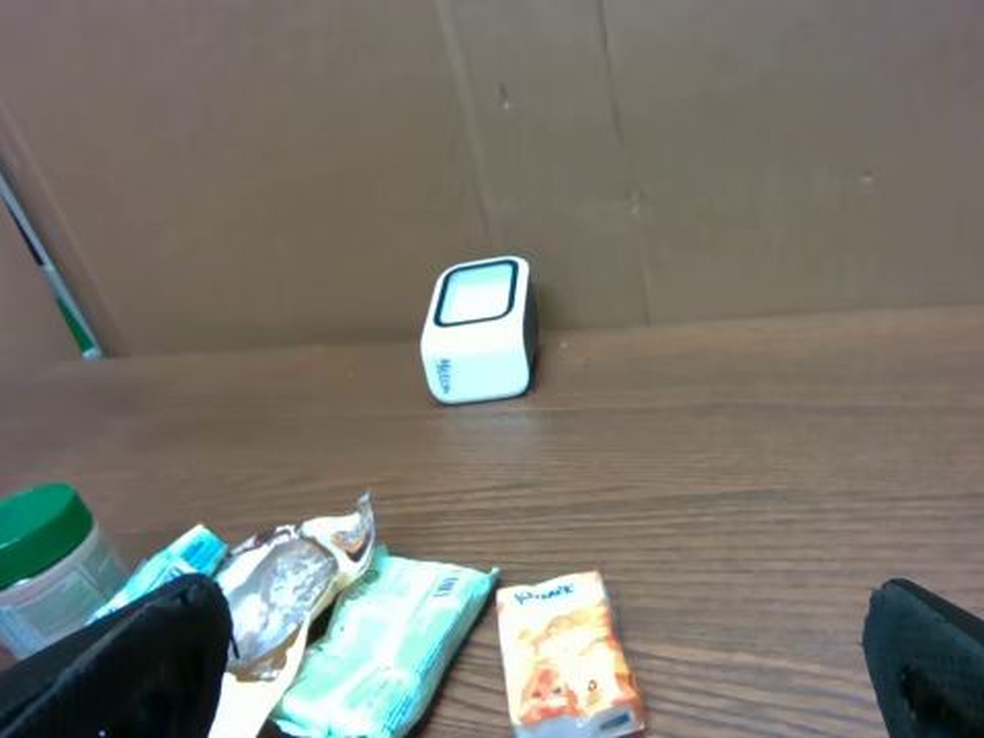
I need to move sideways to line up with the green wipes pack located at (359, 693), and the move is 8 centimeters left.
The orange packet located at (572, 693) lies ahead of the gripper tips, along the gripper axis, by 11 centimeters.
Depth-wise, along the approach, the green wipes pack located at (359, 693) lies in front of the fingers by 12 centimeters.
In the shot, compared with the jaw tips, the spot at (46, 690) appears lower.
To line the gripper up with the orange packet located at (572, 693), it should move 1 centimeter right and 16 centimeters down.
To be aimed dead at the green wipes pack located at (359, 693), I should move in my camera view down.
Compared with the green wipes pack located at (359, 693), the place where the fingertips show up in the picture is higher.
